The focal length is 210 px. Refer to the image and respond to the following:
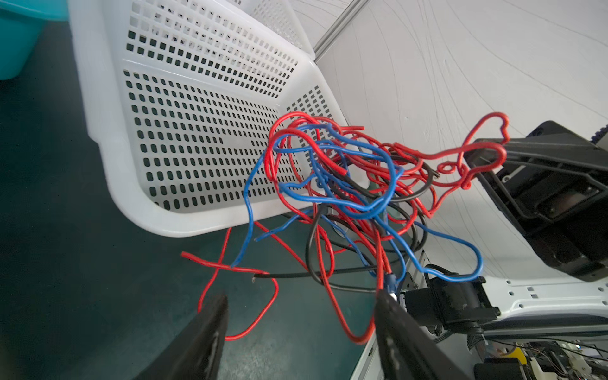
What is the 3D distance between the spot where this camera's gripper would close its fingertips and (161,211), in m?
0.09

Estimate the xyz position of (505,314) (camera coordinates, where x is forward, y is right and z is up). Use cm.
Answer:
(34.9, 33.8, -20.2)

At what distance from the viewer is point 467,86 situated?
57.8 cm

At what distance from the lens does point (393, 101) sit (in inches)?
27.16

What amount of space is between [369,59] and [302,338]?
75.9 centimetres

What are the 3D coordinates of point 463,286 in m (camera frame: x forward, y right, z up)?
(0.375, 0.287, -0.169)

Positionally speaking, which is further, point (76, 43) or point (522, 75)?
point (522, 75)

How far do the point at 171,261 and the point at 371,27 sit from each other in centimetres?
81.7

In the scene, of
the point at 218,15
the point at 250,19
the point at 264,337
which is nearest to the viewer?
the point at 264,337

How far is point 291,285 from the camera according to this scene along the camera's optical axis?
11.42 inches

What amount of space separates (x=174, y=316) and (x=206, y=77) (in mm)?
291

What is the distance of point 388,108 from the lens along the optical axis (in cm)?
70.0

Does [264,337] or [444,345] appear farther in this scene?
[444,345]

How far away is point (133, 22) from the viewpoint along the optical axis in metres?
0.23

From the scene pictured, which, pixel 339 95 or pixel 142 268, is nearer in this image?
pixel 142 268

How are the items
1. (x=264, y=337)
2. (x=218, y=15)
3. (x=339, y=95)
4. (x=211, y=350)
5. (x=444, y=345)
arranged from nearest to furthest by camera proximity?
1. (x=211, y=350)
2. (x=264, y=337)
3. (x=218, y=15)
4. (x=444, y=345)
5. (x=339, y=95)

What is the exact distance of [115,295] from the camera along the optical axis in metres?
0.17

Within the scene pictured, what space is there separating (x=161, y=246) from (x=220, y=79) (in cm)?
24.9

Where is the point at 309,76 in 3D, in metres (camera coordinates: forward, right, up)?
(0.417, 0.018, 0.195)

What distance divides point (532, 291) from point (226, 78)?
0.60 metres

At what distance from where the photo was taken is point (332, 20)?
2.375 feet

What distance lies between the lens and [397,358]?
3.05 inches

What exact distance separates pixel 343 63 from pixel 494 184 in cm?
73.1

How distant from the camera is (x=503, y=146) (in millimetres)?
144

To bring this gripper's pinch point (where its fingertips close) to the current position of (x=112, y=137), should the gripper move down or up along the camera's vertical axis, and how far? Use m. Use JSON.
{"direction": "up", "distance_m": 0.075}

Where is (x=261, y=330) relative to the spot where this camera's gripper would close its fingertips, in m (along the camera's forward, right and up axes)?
(0.143, -0.042, -0.102)

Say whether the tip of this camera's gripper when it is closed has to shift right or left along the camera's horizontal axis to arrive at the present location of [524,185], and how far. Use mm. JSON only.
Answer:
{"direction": "right", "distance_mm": 171}
